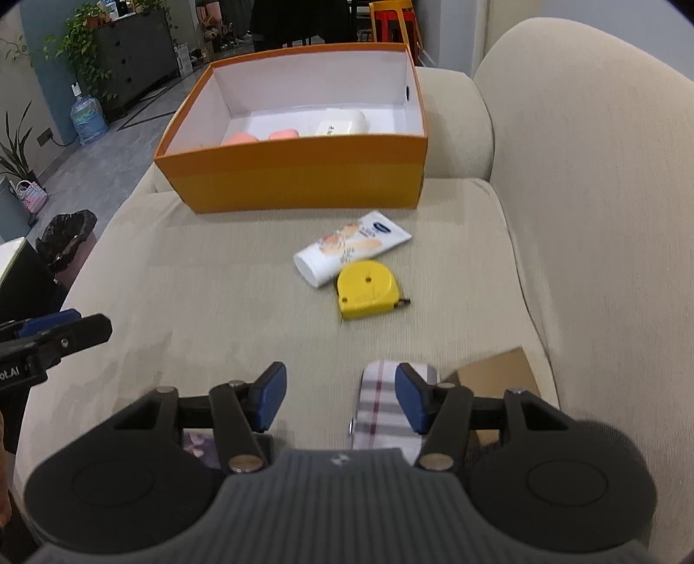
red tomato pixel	not found
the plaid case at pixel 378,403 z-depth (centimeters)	23.2
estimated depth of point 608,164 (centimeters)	20.5
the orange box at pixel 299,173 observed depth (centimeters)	32.5
